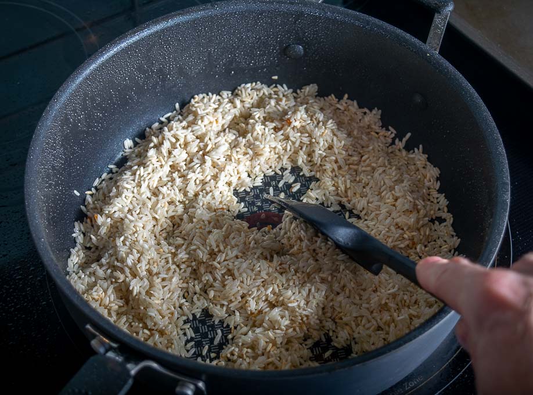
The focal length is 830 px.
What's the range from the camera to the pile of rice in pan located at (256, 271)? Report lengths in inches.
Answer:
19.2 in
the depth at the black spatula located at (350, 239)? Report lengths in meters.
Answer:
0.471 m
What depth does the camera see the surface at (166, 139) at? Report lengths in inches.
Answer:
21.5 in
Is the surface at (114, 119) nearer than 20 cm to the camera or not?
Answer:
no
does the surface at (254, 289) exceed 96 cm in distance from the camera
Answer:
no
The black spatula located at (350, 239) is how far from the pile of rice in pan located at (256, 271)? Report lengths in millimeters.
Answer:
60 mm
